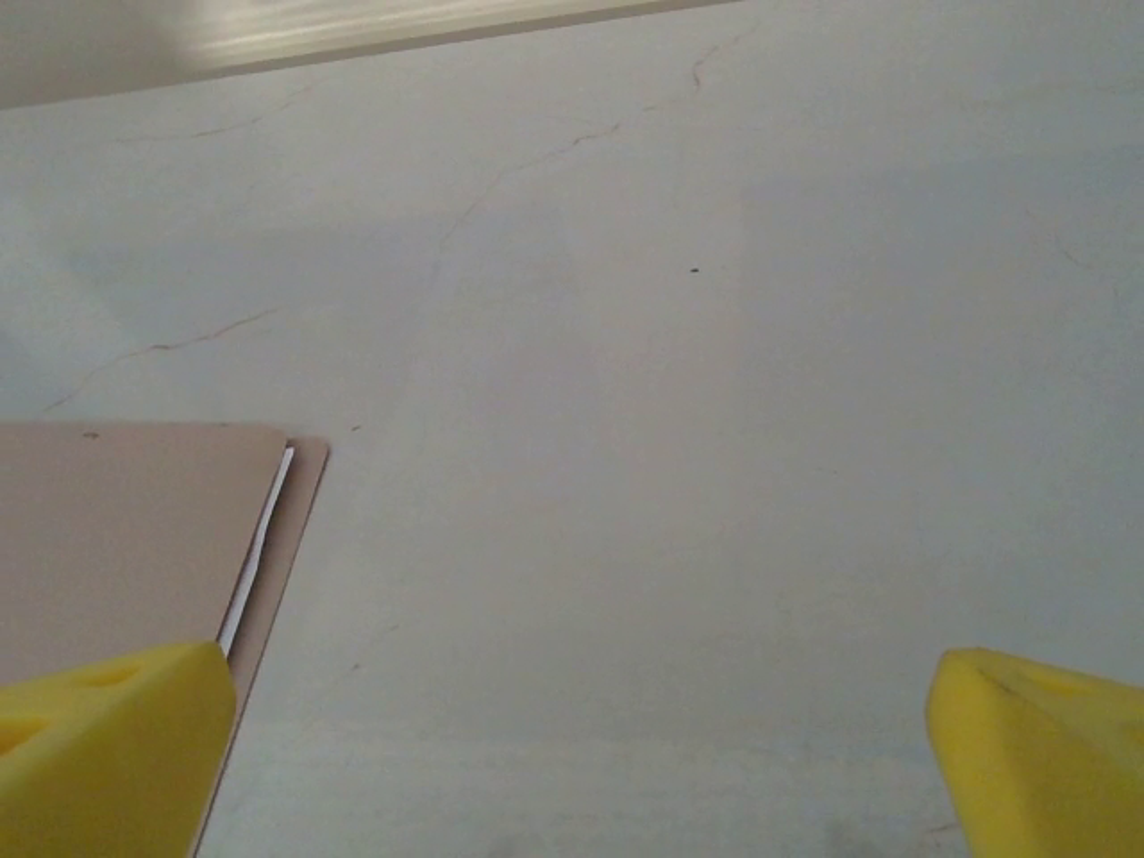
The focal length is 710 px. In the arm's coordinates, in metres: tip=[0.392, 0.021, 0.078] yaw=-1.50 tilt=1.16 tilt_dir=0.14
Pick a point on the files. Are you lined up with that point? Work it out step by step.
Files: pixel (261, 537)
Where the gripper would land if lowered vertically: (625, 790)
Offset right in the picture ≈ -0.099 m
Offset up in the picture ≈ 0.067 m
Picture right, in the arm's axes = (cos(yaw), sin(yaw)) = (cos(-1.50), sin(-1.50)) = (0.071, -0.997)
Picture up, in the arm's axes = (-sin(yaw), cos(yaw)) = (0.997, 0.071)
Move = offset right × picture right + offset up × picture up = -0.099 × (0.071, -0.997) + 0.067 × (0.997, 0.071) = (0.060, 0.103) m
Goal = tip + move = (0.392, 0.021) + (0.060, 0.103) = (0.452, 0.124) m
Distance to move = √(0.060² + 0.103²) = 0.119 m
Lined up (within 0.02 m)? 0.119 ≥ 0.02, so no
